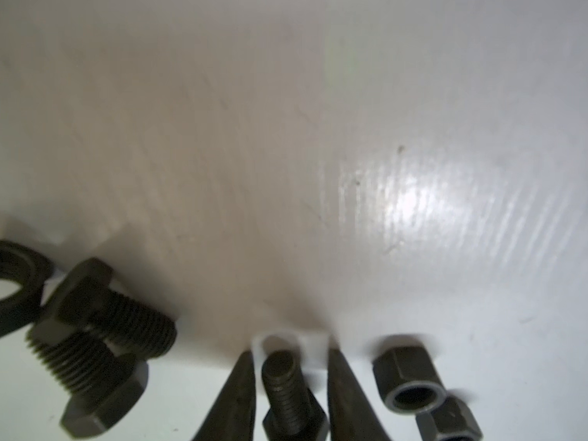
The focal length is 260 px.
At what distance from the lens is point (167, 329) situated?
0.256 ft

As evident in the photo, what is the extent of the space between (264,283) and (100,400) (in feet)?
0.192

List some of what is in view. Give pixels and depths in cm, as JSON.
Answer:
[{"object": "white table", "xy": [405, 107], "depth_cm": 5.1}, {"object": "small black screw", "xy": [286, 389], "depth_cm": 8.7}]

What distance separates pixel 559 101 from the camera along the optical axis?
1.97 inches

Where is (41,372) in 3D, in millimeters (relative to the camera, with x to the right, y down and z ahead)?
(-96, 54, 98)

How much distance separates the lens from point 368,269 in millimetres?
73

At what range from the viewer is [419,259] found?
7.1cm

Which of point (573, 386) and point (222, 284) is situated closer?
point (222, 284)

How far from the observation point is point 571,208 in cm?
6.2

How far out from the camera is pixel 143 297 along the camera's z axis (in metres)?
0.079

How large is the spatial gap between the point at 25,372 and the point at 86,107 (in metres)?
0.107

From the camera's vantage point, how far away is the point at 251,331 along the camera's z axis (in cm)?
8.7

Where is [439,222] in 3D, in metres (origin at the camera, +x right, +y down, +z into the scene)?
(0.036, 0.000, 0.065)

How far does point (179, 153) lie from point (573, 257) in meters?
0.104

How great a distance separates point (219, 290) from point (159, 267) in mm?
18

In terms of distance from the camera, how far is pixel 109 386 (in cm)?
8.0

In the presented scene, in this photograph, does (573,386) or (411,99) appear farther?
(573,386)

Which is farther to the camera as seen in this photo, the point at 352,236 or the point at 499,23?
the point at 352,236
